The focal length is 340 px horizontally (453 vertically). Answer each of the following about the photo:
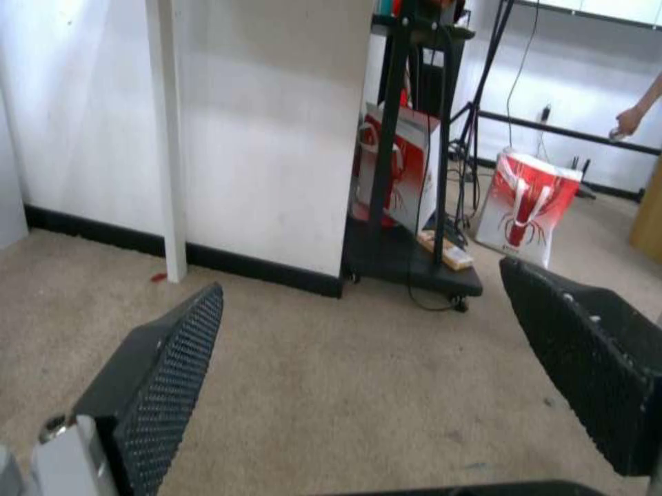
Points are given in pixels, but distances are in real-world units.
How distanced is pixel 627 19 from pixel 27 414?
3.177 meters

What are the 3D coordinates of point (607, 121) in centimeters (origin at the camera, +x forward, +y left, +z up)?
(260.6, -214.4, 80.1)

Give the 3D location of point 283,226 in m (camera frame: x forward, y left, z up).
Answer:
(0.890, 0.129, 0.059)

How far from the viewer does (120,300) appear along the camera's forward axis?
0.787 m

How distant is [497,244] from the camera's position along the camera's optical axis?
4.565ft

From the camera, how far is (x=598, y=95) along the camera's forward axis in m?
2.556

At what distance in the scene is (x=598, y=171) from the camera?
8.921 ft

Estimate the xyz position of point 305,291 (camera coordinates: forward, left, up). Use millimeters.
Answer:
(935, 76, -71)

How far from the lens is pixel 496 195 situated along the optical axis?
135.2cm

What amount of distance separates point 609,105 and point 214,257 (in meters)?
3.082

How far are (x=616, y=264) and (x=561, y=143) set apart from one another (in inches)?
56.38

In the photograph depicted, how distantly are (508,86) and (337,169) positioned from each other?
2.380 m

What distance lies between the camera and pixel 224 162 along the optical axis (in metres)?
0.843

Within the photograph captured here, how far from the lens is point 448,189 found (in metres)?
1.930

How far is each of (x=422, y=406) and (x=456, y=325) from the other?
0.995ft

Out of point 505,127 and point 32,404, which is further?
point 505,127

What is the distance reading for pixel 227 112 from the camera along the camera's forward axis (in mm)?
801

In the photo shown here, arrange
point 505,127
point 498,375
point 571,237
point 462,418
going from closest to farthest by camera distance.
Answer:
point 462,418, point 498,375, point 571,237, point 505,127

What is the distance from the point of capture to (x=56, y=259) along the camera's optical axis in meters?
0.859

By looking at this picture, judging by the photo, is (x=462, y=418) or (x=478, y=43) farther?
(x=478, y=43)

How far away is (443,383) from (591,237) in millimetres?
1585

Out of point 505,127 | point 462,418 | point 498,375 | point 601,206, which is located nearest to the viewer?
point 462,418
